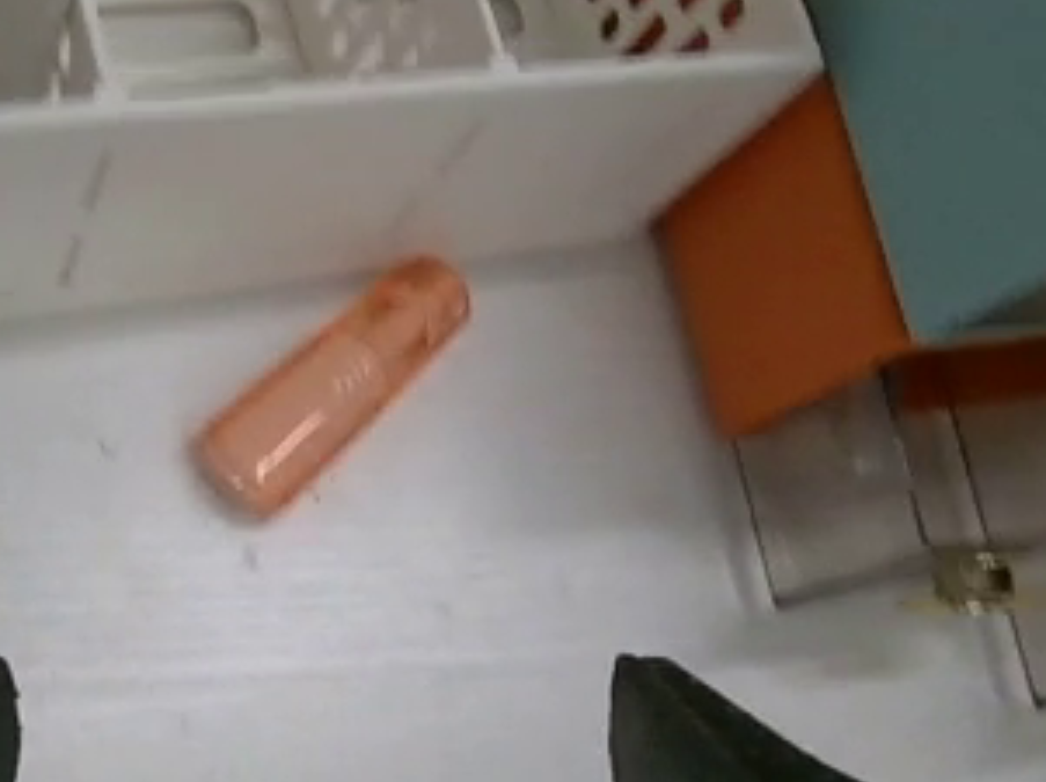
> Not the length, the width: how wide is the orange capsule? Reply in plain English.
It's about 2.5 centimeters across.
> distance camera the orange capsule
Reply in plain English.
Maybe 32.4 centimeters.
